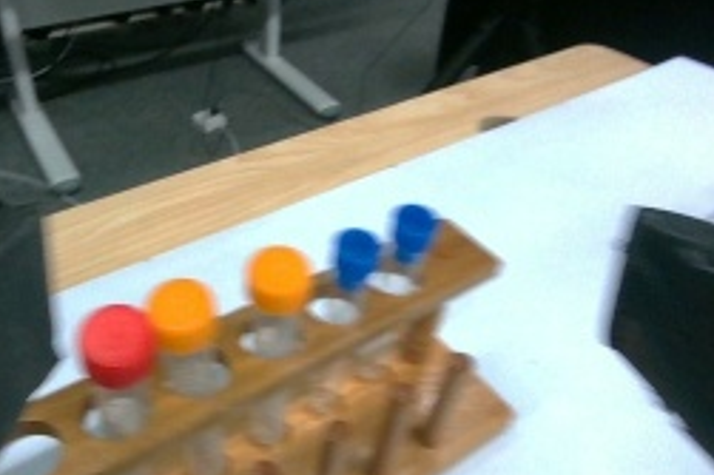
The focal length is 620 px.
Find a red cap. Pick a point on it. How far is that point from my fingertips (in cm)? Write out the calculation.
Where the fingertips would meet: at (330, 246), depth ≈ 11.2 cm
Red cap: at (115, 331), depth ≈ 16.4 cm
Ahead = object depth − fingertip depth = 16.4 − 11.2 = 5.2 cm
Right of the fingertips ≈ -5.2 cm
Down from the fingertips ≈ 2.6 cm
Distance = √(ahead² + right² + down²) = √(5.2² + (-5.2)² + 2.6²) = 7.8 cm
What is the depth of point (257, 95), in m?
1.79
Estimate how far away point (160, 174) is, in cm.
148.8
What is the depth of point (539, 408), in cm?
30.2
